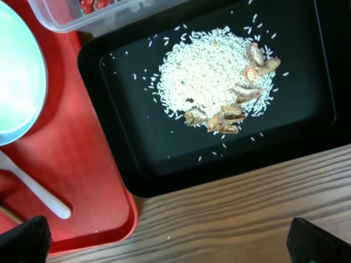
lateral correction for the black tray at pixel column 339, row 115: right
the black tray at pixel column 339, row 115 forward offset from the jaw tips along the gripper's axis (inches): 8
